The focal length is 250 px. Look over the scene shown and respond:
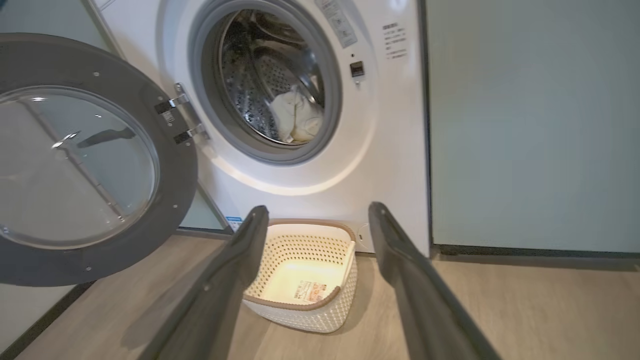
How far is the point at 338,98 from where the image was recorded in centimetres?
42.7

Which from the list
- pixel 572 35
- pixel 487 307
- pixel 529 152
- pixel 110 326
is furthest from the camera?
pixel 110 326

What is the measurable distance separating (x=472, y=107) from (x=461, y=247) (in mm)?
327

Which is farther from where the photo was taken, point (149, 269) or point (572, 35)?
point (149, 269)

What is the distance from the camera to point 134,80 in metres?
0.45

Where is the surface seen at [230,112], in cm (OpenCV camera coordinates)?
(-20.8, -15.7, 58.2)

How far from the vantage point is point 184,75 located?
504 mm

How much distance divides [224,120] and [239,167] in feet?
0.40

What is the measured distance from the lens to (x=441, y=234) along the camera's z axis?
51.6cm

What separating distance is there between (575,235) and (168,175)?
0.81 metres

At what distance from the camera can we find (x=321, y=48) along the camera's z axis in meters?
0.39

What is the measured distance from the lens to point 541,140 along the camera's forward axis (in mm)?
348

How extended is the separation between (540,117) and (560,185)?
132 mm

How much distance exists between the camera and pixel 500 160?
0.39 m

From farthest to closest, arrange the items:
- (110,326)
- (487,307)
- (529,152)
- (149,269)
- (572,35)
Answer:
(149,269), (110,326), (487,307), (529,152), (572,35)

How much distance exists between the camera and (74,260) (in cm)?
44.1

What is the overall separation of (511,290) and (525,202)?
0.21 metres

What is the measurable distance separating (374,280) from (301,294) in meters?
0.18

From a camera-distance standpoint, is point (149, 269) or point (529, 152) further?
point (149, 269)

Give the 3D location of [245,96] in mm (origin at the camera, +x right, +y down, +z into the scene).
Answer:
(-220, -249, 739)

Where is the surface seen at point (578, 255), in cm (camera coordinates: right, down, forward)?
(51.2, 15.1, 45.0)

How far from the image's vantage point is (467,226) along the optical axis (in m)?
0.48
